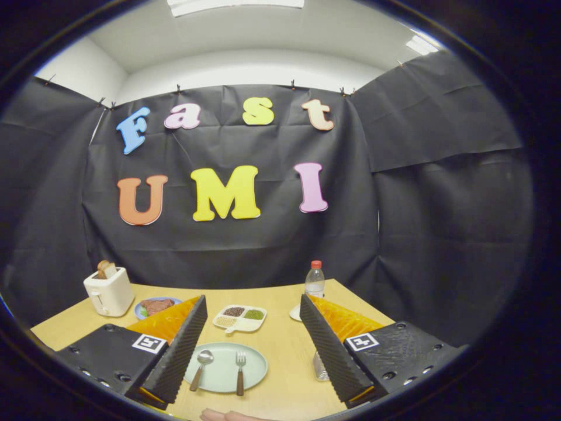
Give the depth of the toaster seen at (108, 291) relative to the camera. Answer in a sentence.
In this image, the depth of the toaster seen at (108, 291) is roughly 33.8 centimetres.

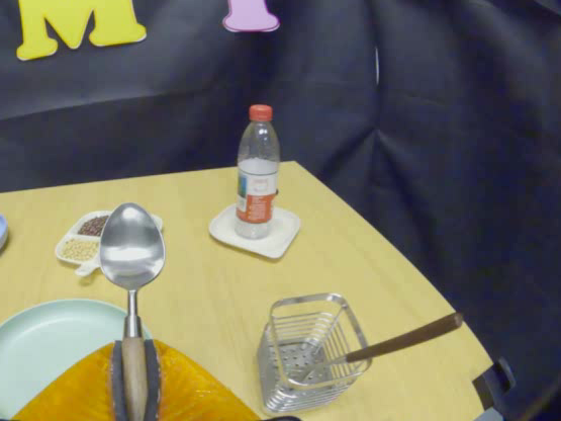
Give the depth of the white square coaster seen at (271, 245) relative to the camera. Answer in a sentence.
In this image, the depth of the white square coaster seen at (271, 245) is roughly 51.6 centimetres.

